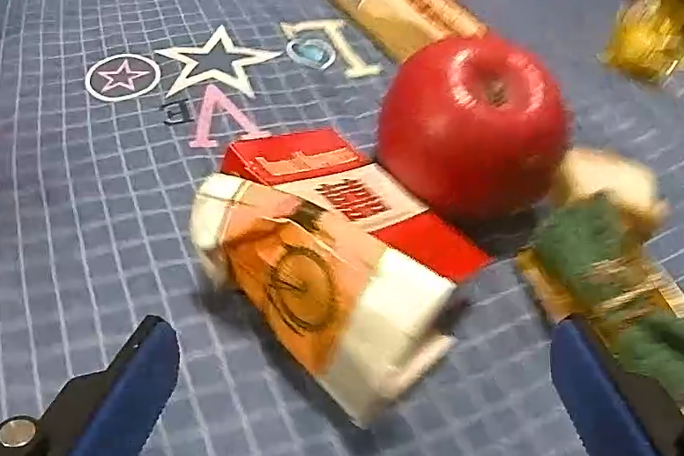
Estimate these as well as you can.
width of the red apple in scene ... 3 inches.
the red box at 313,164 camera range ... 8 inches.
